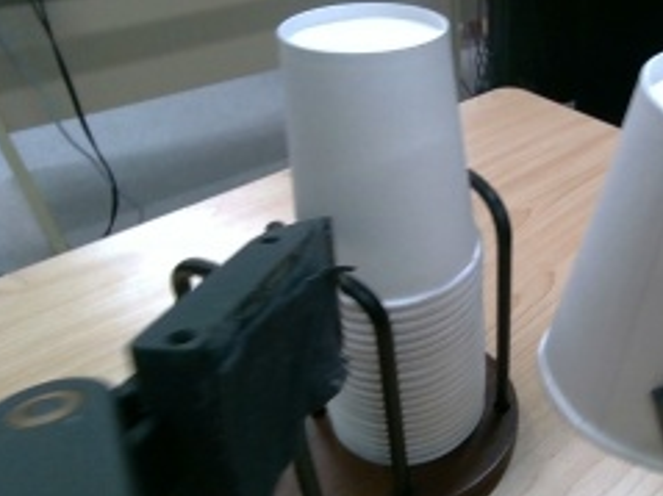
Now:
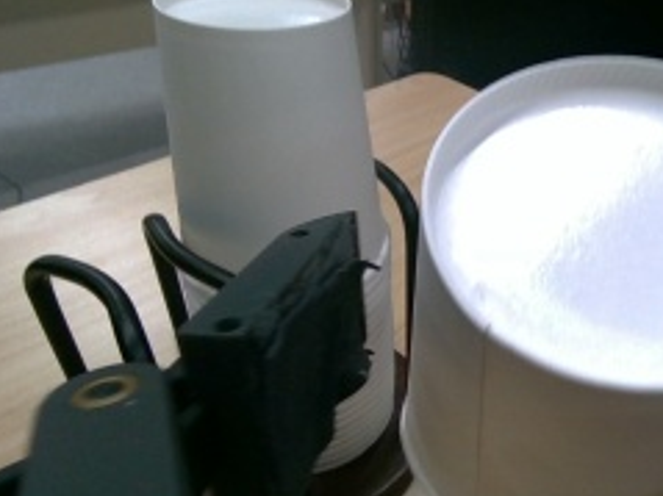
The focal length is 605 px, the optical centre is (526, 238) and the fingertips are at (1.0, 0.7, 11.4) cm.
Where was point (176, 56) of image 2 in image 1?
[298, 80]
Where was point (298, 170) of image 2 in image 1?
[401, 180]
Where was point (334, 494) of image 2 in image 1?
[432, 483]
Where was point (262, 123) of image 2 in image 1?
[371, 136]
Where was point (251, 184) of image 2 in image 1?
[361, 192]
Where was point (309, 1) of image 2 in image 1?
[411, 24]
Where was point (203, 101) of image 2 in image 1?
[322, 118]
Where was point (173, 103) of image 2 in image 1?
[294, 122]
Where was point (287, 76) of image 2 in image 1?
[393, 92]
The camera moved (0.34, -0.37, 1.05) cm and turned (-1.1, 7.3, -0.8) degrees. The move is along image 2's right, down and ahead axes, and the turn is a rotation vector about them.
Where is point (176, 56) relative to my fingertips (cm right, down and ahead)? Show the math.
In image 1: (298, 80)
Lens distortion: small, but the parallax is too slight for a reliable depth
Estimated depth ≈ 16.3 cm
Right of the camera ≈ -9.6 cm
Down from the camera ≈ -5.0 cm
From the fingertips = (right, down, depth) - fingertips = (-9.6, -5.0, 16.3) - (1.0, 0.7, 11.4) = (-10.6, -5.7, 4.9) cm
If I closed now, would that point be between the fingertips? no
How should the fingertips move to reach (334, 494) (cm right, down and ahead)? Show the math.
In image 1: (432, 483)
Lens distortion: small
Without the rotation = (432, 483) rotated by (1.1, -7.3, 0.8) degrees = (349, 475)
Disparity in y = 475 - 494 = -19 px
Pixels from centre = 475 - 238 = 237 px
Depth = (focal length · move down - pixels from centre · move ahead) / disparity = (605 · (-0.37) - 237 · 1.05) / (-19) = (-223.85 - 248.85) / (-19) = -472.7 / (-19) = 24.9 cm
Right of the camera = (x - centre x) · depth / focal length = (334 - 526) · 24.9 / 605 = -7.9 cm
Down from the camera = (y - centre y) · depth / focal length = (494 - 238) · 24.9 / 605 = 10.5 cm
From the fingertips = (right, down, depth) - fingertips = (-7.9, 10.5, 24.9) - (1.0, 0.7, 11.4) = (-8.9, 9.8, 13.5) cm
If I closed now, would that point be between the fingertips? no
